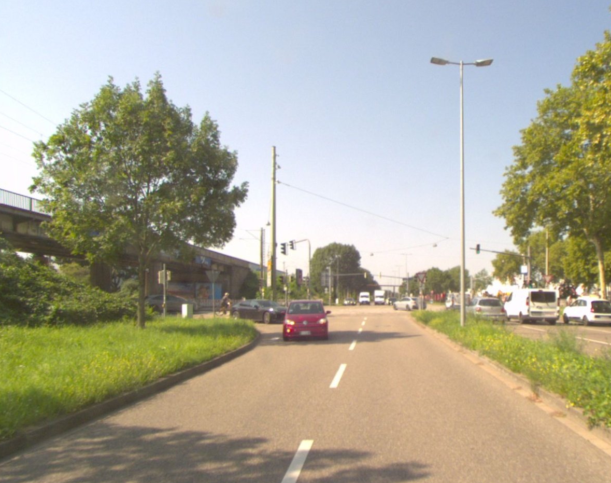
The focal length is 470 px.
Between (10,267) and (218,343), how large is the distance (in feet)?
29.4

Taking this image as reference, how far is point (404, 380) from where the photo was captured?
8.67 m

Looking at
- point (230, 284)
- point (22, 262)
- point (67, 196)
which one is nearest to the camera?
point (67, 196)

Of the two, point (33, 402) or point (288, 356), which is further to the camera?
point (288, 356)

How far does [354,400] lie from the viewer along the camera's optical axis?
7.27 meters

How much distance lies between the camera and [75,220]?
17188mm

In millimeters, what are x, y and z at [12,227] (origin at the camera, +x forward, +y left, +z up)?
(32129, 17232, 574)

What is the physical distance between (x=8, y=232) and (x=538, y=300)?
31417 mm

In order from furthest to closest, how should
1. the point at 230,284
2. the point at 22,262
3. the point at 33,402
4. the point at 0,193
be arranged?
the point at 230,284
the point at 0,193
the point at 22,262
the point at 33,402

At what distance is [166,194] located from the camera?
18909mm

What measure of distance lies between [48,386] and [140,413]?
4.11 ft

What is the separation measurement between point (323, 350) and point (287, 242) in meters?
31.4

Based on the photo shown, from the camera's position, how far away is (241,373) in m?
10.6

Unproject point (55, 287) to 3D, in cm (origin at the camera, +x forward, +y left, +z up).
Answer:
(1842, 868, -177)

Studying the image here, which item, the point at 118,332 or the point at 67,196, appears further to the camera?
the point at 118,332

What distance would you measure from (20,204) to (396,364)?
93.2ft

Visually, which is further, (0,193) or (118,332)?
(0,193)

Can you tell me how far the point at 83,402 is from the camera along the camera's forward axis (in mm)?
6705

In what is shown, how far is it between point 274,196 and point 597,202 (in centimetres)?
2364

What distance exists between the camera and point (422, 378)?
8830 mm

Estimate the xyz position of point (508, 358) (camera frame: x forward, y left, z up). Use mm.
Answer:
(8037, -3786, -2132)

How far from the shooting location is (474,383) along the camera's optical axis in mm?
8120

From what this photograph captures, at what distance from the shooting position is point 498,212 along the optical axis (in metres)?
32.5
